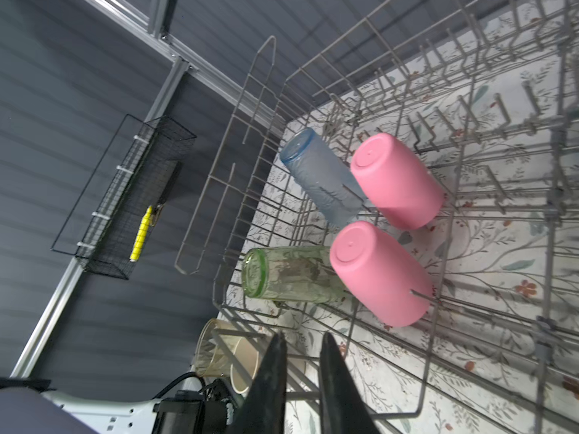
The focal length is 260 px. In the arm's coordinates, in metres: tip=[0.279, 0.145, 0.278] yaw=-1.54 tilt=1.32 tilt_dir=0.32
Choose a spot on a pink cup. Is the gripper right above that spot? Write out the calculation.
Pink cup: at (378, 269)
Going straight down, the gripper lands at: (522, 399)
Gap right in the image ≈ -0.040 m
Gap up in the image ≈ 0.090 m
Image right, in the arm's axes = (cos(yaw), sin(yaw)) = (cos(-1.54), sin(-1.54)) = (0.031, -1.000)
Image up, in the arm's axes = (-sin(yaw), cos(yaw)) = (1.000, 0.031)
Move = gap right × image right + gap up × image up = -0.040 × (0.031, -1.000) + 0.090 × (1.000, 0.031) = (0.089, 0.043) m
New position = tip + move = (0.279, 0.145) + (0.089, 0.043) = (0.368, 0.188) m
Length of the move = √(0.089² + 0.043²) = 0.099 m
Lined up (within 0.02 m)? 0.099 ≥ 0.02, so no
